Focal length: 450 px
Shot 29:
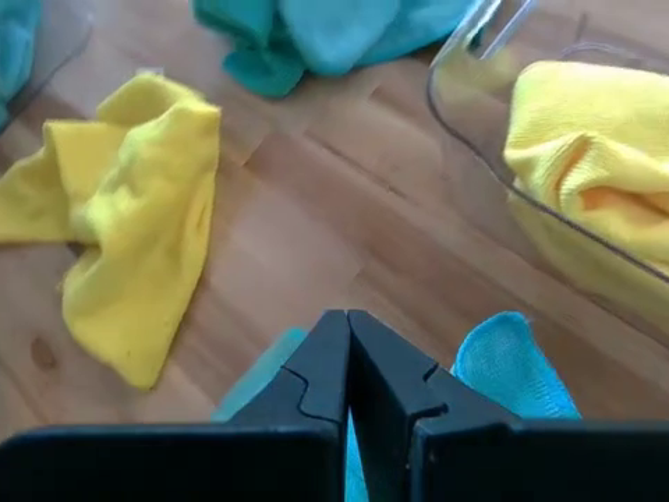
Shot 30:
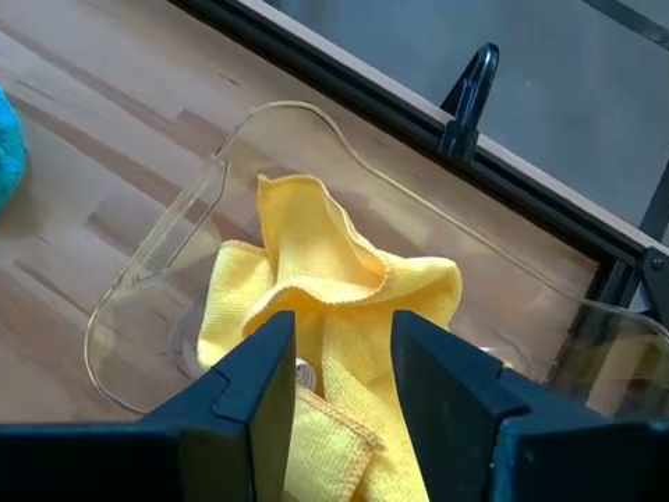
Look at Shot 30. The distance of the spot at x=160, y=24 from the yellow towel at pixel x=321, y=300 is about 27.9 centimeters.
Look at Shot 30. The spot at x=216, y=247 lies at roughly 31.6 centimeters from the camera.
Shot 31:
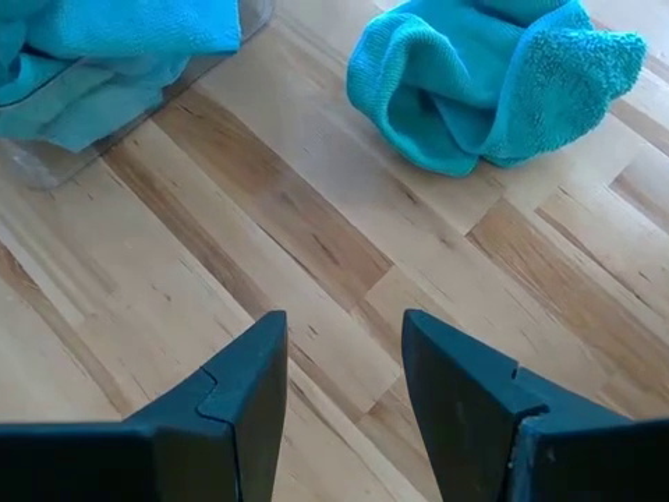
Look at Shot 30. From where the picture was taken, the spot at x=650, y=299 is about 33.8 centimeters away.
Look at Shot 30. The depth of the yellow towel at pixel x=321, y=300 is 21.2 centimeters.
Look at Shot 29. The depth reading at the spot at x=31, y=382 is 31.0 centimeters.
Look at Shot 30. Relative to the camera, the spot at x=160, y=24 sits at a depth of 35.1 centimeters.
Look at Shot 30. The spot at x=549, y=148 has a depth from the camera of 138.6 centimeters.
